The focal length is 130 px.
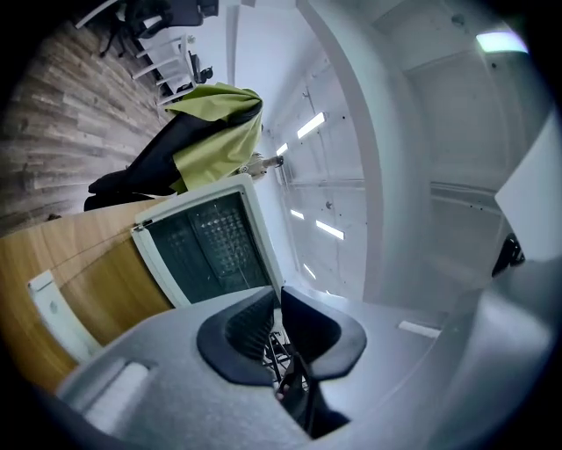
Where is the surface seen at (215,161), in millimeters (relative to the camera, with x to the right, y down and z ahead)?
(-325, -316, 597)

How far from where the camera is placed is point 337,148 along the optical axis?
2.70 m

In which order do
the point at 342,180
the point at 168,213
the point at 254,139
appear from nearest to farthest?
the point at 168,213 < the point at 254,139 < the point at 342,180

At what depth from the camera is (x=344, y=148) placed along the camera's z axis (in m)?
2.52

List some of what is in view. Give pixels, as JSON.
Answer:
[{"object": "glass", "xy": [210, 246]}]

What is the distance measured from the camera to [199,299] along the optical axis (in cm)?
31.0

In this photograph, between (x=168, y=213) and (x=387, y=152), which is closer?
(x=168, y=213)

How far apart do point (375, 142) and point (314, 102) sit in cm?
277.9

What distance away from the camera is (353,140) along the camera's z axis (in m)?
2.23

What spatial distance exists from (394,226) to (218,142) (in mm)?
1718

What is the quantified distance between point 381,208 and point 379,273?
0.83 m

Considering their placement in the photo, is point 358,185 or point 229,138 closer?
point 229,138

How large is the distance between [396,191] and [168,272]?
5.694ft

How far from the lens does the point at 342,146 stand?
2.56 m

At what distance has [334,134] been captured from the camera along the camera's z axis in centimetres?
258.4

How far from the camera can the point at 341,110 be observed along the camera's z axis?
210.0 cm

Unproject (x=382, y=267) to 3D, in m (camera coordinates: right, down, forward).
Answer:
(1.239, 0.532, 1.329)

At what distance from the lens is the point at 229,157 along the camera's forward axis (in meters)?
0.61
